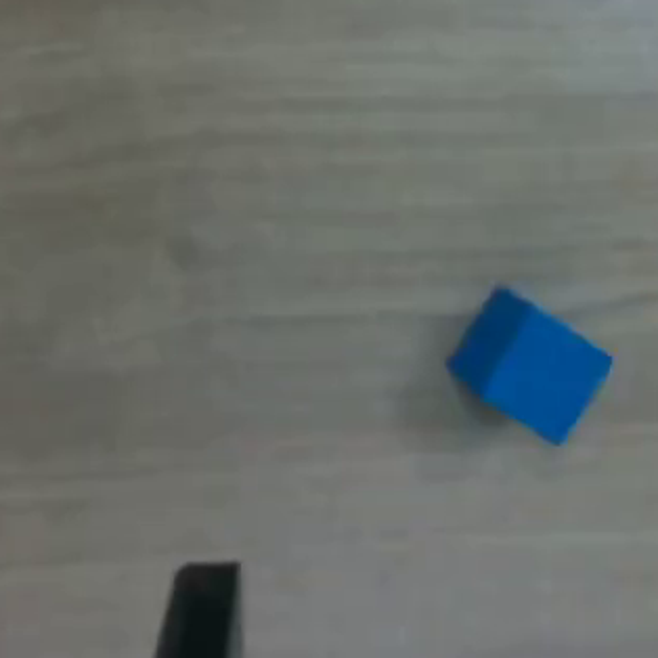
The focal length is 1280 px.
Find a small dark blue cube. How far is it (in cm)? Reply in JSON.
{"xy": [520, 359], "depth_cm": 30.4}
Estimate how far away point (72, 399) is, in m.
0.307
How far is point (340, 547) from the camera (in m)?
0.325
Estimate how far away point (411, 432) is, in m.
0.327
